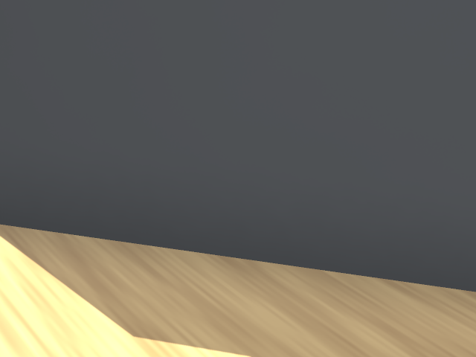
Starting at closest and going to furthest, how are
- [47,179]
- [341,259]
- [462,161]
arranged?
1. [462,161]
2. [341,259]
3. [47,179]

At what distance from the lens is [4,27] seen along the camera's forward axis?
0.374m

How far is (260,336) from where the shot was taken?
1.017ft

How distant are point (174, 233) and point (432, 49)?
0.417 ft

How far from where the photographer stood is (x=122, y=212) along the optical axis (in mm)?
383

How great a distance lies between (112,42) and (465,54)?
134mm

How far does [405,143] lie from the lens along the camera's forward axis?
340 millimetres

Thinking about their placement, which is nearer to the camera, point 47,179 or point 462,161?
point 462,161

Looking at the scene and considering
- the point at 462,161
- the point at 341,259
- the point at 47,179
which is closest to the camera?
the point at 462,161

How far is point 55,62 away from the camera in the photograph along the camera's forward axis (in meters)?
0.372

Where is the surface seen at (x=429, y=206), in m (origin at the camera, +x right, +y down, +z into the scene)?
(0.071, 0.010, 0.344)

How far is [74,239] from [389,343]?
0.146 m

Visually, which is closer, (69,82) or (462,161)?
(462,161)

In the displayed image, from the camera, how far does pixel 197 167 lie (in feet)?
1.205

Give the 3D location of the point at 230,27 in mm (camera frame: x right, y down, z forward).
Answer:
(-3, -56, 347)

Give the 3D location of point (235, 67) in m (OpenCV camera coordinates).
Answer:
(-0.001, -0.042, 0.351)

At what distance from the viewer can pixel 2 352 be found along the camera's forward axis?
29.5 centimetres

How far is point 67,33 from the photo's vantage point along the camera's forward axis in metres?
0.367

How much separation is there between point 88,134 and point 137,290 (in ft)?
0.238

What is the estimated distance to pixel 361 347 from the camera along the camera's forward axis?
30.4 centimetres

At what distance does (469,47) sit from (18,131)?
184 millimetres

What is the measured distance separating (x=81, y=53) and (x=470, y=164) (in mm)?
156

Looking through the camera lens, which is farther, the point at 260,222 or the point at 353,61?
the point at 260,222
